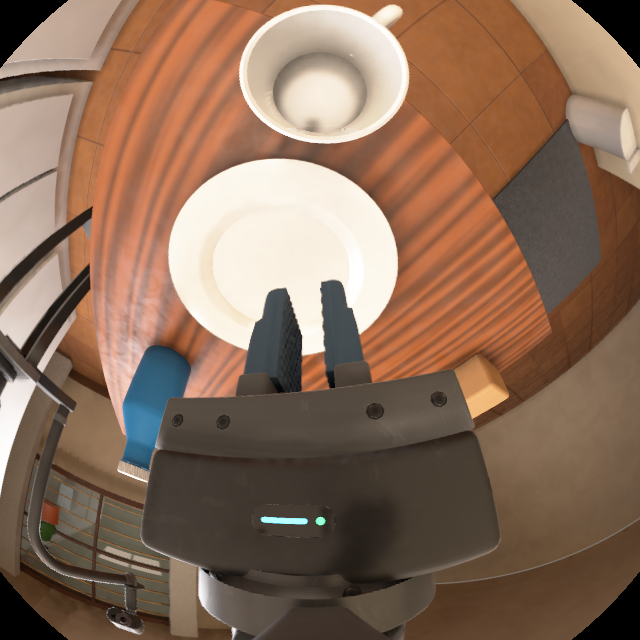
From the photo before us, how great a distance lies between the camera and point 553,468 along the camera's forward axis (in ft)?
6.07

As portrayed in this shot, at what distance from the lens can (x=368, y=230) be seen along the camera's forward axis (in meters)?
0.22

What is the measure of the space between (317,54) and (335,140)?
11.7 cm

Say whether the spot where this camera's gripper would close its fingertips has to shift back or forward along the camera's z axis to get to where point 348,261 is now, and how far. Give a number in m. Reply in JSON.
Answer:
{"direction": "forward", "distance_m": 0.129}

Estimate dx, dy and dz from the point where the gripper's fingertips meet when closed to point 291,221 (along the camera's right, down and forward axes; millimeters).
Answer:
(-23, -92, 95)

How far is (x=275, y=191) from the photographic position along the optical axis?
195 mm

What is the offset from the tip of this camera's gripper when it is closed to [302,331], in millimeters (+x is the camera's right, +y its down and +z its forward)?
(-18, 20, 194)

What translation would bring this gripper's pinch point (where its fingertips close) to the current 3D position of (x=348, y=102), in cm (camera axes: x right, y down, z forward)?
(2.9, -17.6, 1.5)

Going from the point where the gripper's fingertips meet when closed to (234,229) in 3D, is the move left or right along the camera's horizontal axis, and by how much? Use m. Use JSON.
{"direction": "left", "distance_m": 0.082}

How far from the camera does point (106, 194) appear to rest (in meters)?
0.18

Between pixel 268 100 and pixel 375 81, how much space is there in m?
0.08

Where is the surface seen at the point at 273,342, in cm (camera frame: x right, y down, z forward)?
(-1.8, 0.9, 9.3)

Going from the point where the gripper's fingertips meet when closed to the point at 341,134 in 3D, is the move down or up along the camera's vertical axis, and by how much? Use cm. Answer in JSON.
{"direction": "up", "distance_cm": 10.3}

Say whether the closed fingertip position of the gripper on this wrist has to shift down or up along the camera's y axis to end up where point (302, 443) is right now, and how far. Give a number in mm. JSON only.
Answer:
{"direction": "down", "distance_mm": 36}

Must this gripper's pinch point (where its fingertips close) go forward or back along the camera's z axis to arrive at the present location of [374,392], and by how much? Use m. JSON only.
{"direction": "back", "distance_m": 0.067}

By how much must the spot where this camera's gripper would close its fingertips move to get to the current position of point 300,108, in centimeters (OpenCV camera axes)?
(-1.1, -17.1, 1.9)

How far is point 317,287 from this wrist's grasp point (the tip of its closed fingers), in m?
0.16

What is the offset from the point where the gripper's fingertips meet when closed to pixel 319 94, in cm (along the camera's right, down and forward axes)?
(0.5, -18.1, 1.0)

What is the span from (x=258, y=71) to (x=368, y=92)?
0.313 feet

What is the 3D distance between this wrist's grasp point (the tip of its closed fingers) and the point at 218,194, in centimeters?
15.2
